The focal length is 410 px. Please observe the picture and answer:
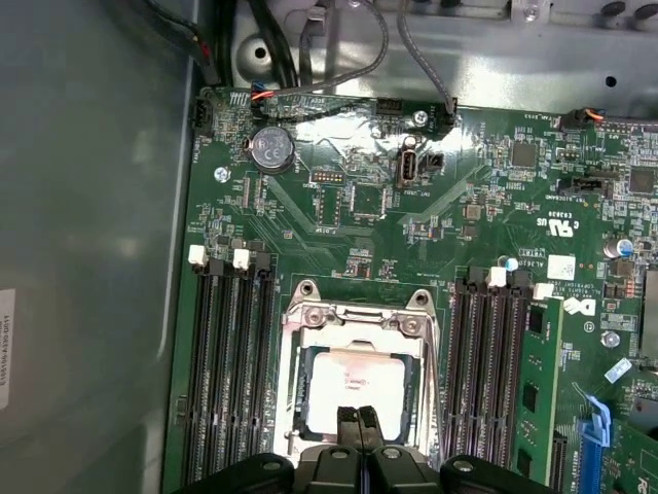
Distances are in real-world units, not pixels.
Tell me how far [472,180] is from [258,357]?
0.441 feet

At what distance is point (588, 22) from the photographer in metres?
0.211

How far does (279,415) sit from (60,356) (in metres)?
0.105

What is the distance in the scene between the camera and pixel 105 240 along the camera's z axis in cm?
13.9

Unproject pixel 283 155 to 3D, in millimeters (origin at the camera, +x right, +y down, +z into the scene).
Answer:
(-22, -46, 194)

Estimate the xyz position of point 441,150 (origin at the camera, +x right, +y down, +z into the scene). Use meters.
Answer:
(0.055, -0.049, 0.198)

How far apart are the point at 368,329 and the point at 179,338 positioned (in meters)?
0.092

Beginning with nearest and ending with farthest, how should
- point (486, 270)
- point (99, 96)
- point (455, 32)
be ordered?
point (99, 96), point (486, 270), point (455, 32)

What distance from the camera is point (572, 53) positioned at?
210mm

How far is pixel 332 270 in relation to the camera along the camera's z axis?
0.649ft

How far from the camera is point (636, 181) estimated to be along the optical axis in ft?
0.639

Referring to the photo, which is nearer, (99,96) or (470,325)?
(99,96)

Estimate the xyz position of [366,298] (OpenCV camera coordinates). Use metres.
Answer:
(0.018, 0.023, 0.197)

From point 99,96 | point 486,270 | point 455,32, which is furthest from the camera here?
point 455,32

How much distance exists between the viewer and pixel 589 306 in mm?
195

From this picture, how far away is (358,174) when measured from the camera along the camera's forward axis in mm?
199

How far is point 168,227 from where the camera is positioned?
188 mm

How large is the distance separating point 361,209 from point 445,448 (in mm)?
122

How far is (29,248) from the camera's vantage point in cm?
10.4

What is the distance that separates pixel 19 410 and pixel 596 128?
252 millimetres

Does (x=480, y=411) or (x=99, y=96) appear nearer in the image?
(x=99, y=96)

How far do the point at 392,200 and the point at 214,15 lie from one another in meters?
0.133

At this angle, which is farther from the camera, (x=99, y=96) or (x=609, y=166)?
(x=609, y=166)
